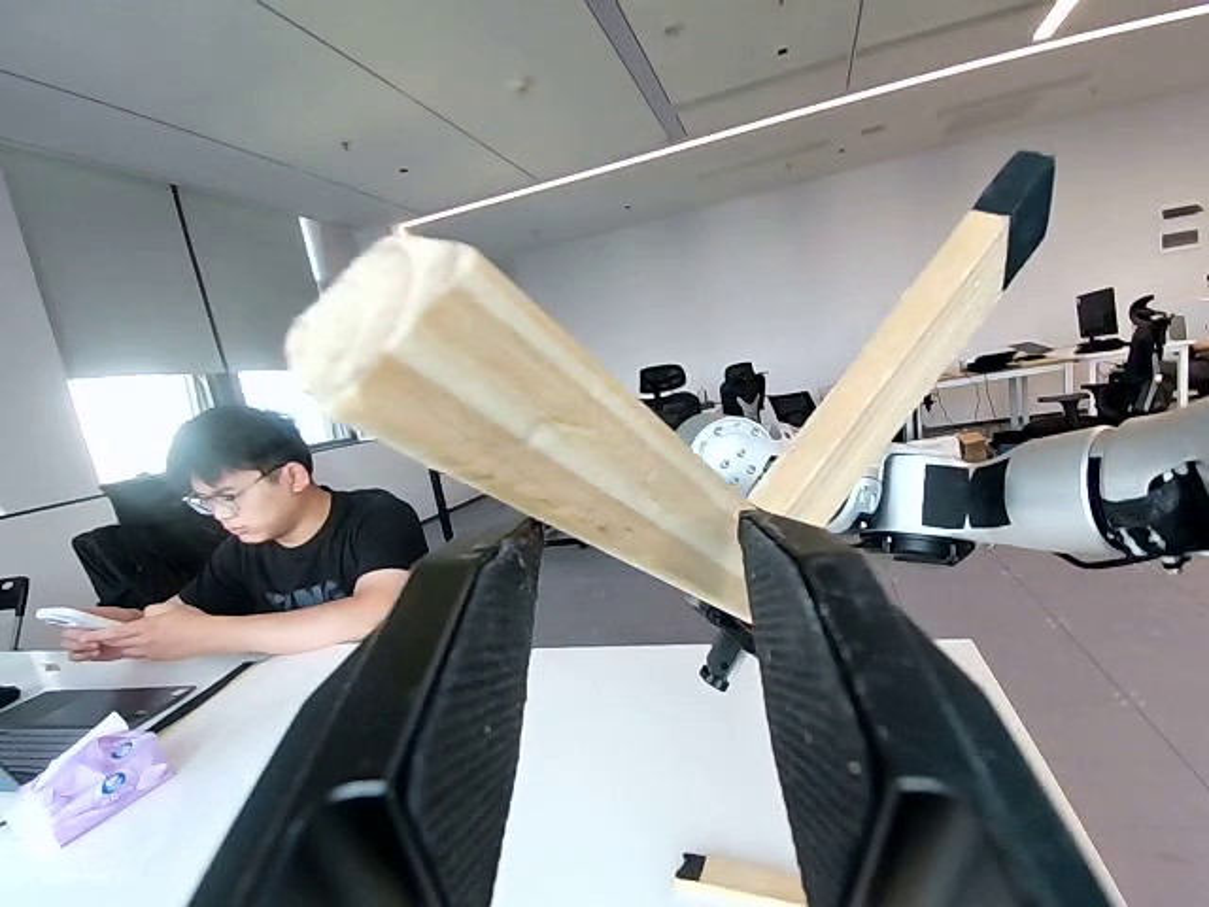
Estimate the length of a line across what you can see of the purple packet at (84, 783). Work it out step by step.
True size ≈ 8.3 cm
Opposite edges: (64, 753), (108, 817)
Size in pixels = √((108 - 64)² + (817 - 753)²) = 78 px
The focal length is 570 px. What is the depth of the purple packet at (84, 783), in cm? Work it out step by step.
Distance = focal length · true size / size in pixels = 570 · 8.3 / 78 = 60.7 cm
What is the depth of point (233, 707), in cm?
82.4
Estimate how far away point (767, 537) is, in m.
0.080
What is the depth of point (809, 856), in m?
0.067
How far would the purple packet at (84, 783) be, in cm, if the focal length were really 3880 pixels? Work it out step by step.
Distance = focal length · true size / size in pixels = 3880 · 8.3 / 78 = 412.9 cm
